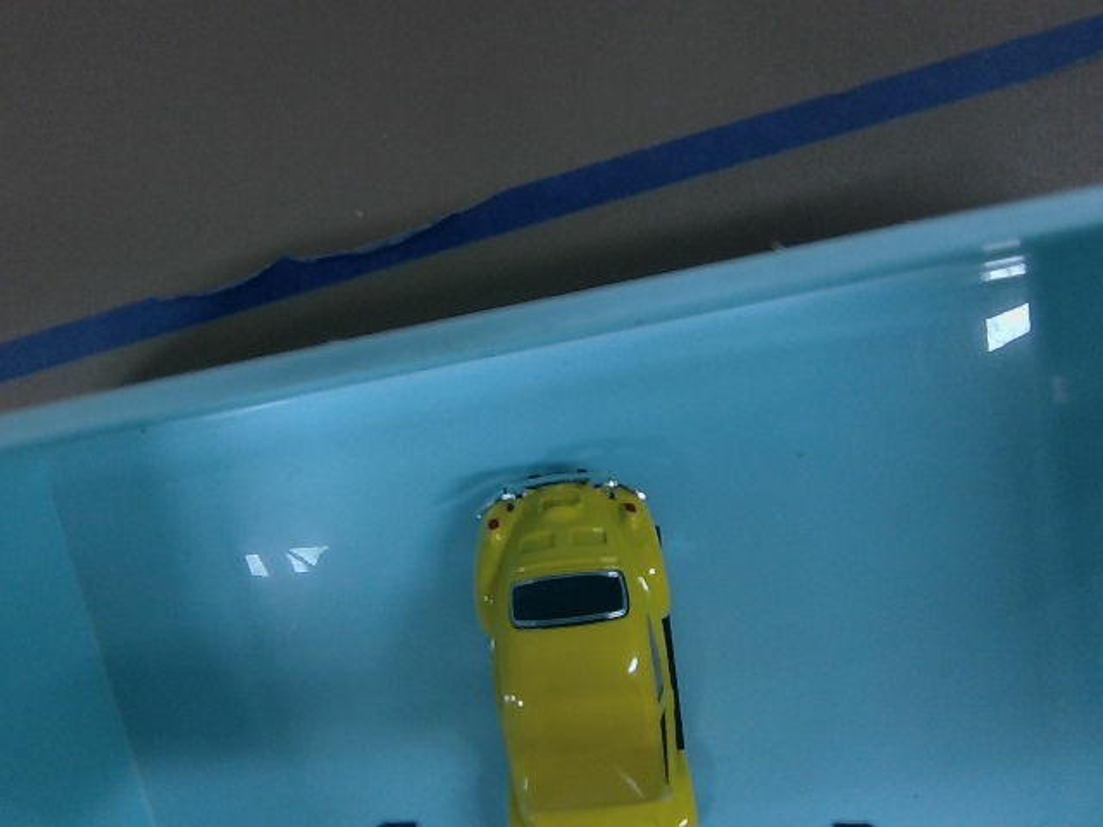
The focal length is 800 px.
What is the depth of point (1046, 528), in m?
0.201
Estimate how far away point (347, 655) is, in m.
0.221
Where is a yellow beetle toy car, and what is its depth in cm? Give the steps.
Pixel: (573, 593)
Opposite edges: (493, 666), (671, 644)
Size in pixels = sqrt((671 - 493)**2 + (666 - 644)**2) = 179 px
Actual size ~ 4.2 cm
Distance from the camera = focal length * actual size / size in pixels = 800 * 4.2 / 179 = 18.8 cm
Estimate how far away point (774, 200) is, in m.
0.192
